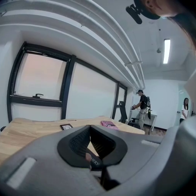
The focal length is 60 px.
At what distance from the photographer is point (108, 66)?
1.187m

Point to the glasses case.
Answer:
(95, 162)

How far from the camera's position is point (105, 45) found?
83.8 cm

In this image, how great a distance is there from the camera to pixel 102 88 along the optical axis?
61.54 inches

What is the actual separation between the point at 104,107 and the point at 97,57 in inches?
50.87

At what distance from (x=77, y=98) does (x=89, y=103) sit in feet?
1.069

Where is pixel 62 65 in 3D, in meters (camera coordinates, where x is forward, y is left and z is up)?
(0.818, 0.616, 0.579)

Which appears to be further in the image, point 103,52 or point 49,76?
point 103,52

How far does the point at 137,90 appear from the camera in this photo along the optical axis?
3.400 meters

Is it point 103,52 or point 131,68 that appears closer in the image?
point 103,52

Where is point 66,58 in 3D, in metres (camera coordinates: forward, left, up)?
(0.787, 0.535, 0.696)

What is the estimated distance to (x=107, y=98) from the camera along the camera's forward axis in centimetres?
178.3

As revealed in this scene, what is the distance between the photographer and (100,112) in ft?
5.379

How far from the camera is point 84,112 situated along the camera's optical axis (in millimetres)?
1236

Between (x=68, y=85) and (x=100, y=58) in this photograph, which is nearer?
(x=68, y=85)

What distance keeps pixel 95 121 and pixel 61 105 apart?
1.988 feet

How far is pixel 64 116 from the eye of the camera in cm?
86.4

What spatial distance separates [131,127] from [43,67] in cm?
165.5
